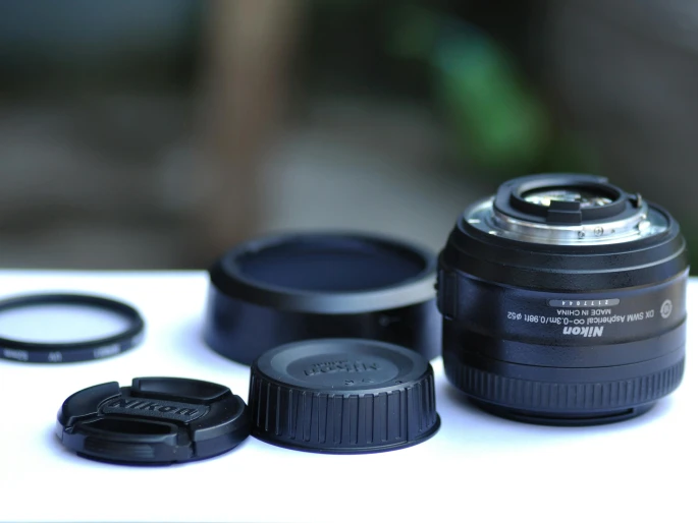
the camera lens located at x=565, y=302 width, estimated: 73mm
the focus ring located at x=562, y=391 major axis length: 66mm
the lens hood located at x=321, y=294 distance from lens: 583mm
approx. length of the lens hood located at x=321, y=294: 73mm
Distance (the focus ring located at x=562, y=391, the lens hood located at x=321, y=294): 92mm
